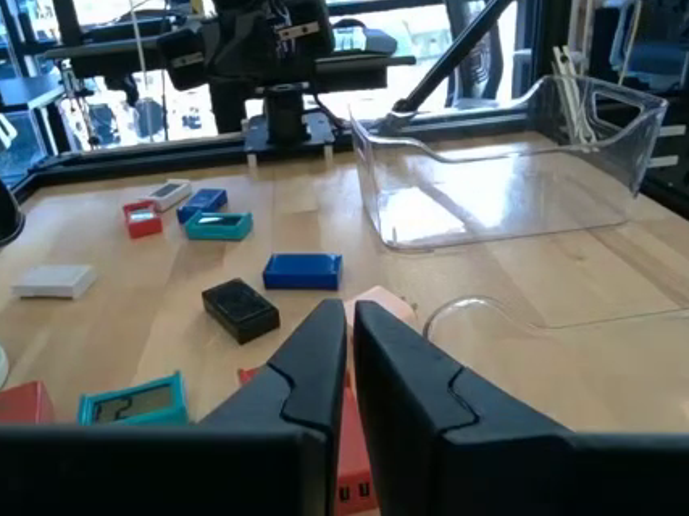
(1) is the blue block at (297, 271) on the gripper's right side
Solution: No
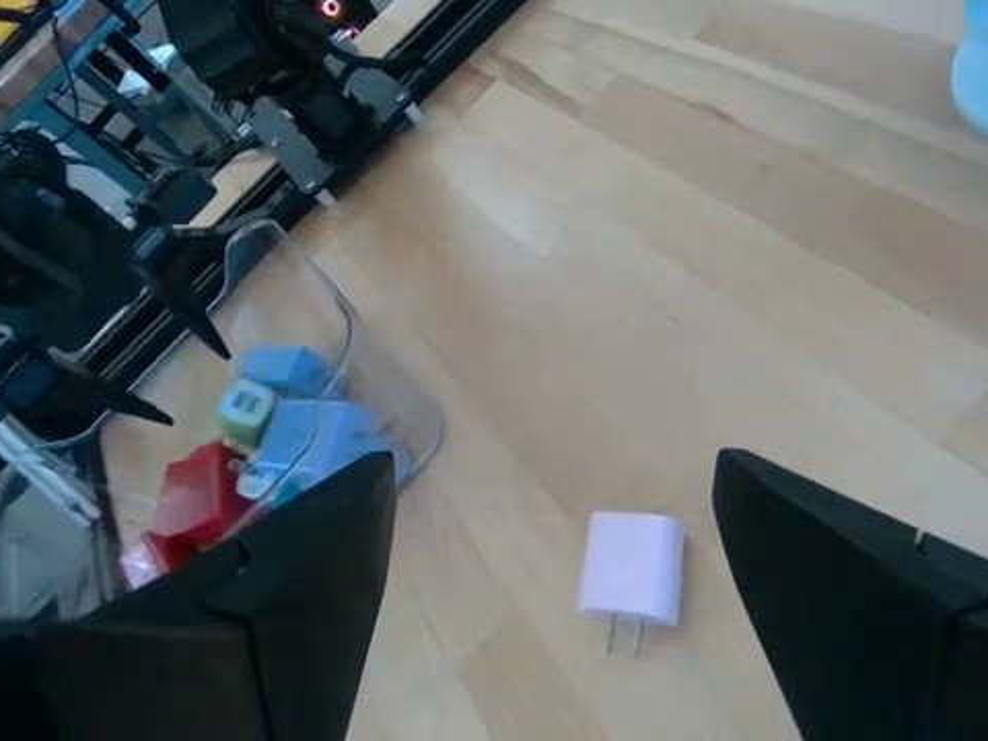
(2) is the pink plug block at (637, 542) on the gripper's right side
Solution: Yes
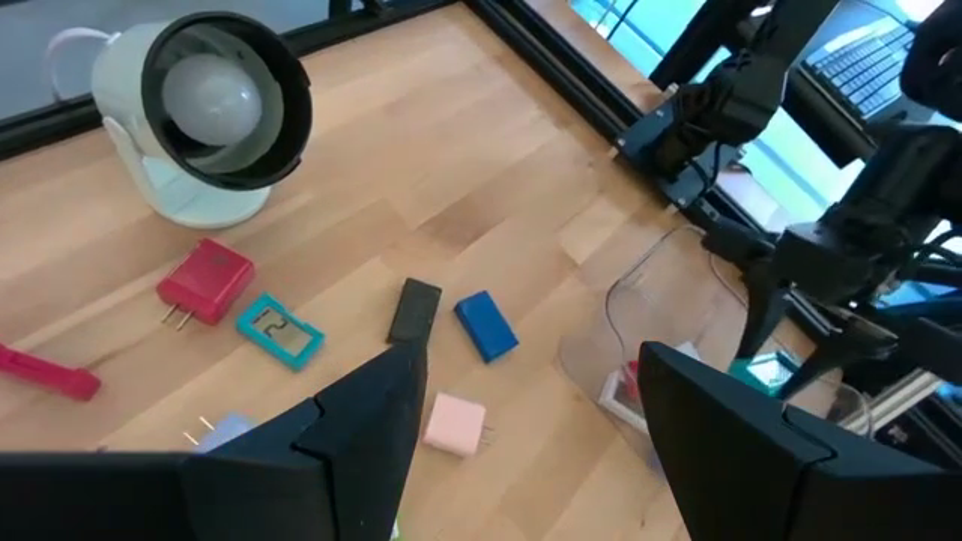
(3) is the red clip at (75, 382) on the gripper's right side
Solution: No
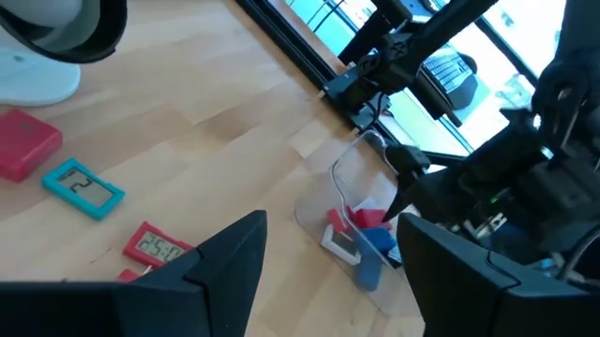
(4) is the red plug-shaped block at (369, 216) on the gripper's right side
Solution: Yes
